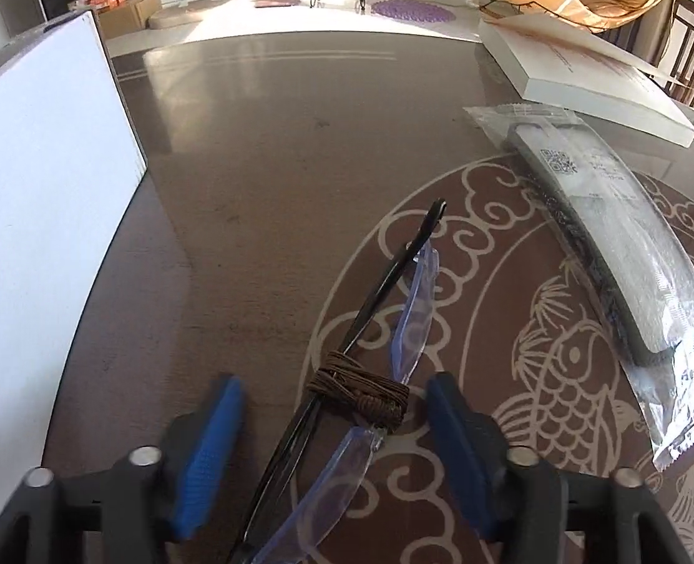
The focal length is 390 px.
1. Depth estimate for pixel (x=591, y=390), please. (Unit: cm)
12.8 cm
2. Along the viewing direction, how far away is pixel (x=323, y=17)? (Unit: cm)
176.1 cm
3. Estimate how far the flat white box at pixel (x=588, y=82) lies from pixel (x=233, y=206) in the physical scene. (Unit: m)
0.297 m
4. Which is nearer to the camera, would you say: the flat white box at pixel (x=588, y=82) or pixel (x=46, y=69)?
pixel (x=46, y=69)
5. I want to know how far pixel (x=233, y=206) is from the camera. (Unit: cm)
17.9 cm
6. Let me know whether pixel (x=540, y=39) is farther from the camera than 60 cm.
no
